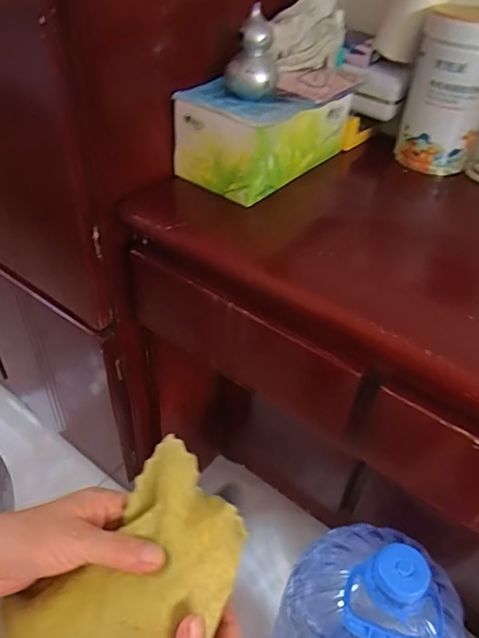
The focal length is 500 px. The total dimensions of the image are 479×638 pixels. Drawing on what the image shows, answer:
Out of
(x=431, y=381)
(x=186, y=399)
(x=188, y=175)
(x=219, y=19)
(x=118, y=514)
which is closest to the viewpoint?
(x=118, y=514)

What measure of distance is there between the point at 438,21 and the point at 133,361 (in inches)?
25.65

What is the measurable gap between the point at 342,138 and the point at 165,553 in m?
0.635

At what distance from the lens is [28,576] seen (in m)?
0.346

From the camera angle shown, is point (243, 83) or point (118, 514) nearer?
point (118, 514)

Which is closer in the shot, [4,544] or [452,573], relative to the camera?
[4,544]

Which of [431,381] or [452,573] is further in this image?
[452,573]

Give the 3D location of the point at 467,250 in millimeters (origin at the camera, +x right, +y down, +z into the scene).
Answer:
(369, -110, 793)

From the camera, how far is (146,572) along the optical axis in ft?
1.147

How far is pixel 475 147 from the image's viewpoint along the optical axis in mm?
712

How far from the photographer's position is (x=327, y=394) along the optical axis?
99.3 cm

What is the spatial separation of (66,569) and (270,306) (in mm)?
287

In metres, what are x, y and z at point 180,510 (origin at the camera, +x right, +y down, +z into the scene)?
(-0.044, 0.142, 0.368)

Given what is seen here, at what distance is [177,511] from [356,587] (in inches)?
14.76

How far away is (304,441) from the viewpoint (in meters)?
1.053

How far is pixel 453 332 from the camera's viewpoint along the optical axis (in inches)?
32.68

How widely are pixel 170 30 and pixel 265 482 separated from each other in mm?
874

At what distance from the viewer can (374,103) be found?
0.743 m

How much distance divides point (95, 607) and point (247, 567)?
2.358 feet

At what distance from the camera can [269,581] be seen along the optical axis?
97.0cm

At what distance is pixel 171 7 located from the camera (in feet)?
2.281

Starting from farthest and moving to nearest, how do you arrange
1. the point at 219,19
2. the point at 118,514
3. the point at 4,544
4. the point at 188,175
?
the point at 219,19 → the point at 188,175 → the point at 118,514 → the point at 4,544

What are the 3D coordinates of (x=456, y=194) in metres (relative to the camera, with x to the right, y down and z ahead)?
(0.339, -0.193, 0.767)
